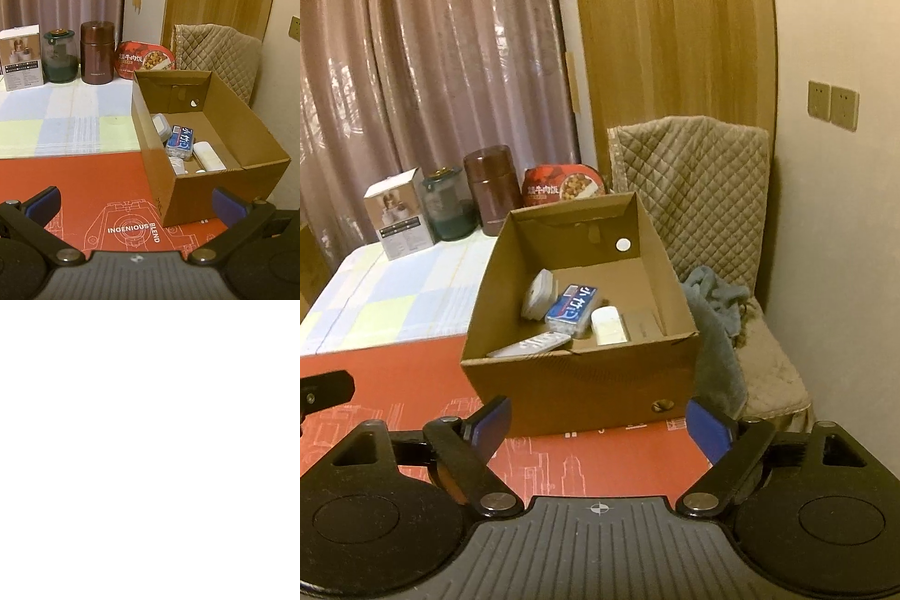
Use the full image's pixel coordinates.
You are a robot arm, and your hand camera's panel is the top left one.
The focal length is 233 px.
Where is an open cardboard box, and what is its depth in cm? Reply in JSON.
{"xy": [260, 134], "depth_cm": 40.4}
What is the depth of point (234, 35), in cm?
80.8
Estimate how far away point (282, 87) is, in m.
0.843
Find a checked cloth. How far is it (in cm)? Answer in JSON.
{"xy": [34, 125], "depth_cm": 55.2}
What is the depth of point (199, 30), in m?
0.776
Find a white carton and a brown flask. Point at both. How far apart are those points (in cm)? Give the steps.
White carton: pixel (22, 57), depth ≈ 62.6 cm
Brown flask: pixel (98, 52), depth ≈ 67.9 cm
Offset across the image ≈ 23.4 cm
Depth offset = 67.9 - 62.6 = 5.3 cm
Straight-line distance = √(offset across the image² + depth offset²) = √(23.4² + 5.3²) = 24.0 cm
